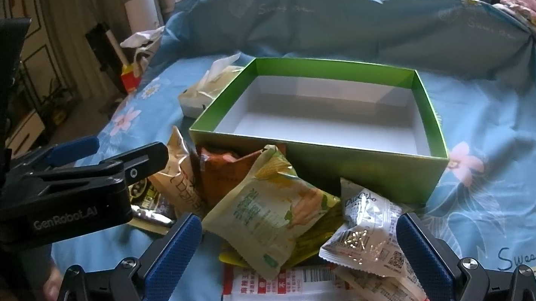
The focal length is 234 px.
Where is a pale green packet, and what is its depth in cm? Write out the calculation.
Position in the image: (272, 212)
Edges: (237, 185), (298, 237)
Apparent span = √((298 - 237)² + (237 - 185)²) = 80 px
Actual span ≈ 6.7 cm
Distance = focal length · actual span / apparent span = 234 · 6.7 / 80 = 19.6 cm
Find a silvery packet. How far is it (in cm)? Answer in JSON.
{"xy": [366, 235], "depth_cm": 15.9}
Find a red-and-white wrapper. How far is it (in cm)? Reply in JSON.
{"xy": [286, 295], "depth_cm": 16.4}
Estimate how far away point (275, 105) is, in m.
0.38
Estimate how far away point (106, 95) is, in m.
1.38
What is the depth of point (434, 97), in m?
0.39
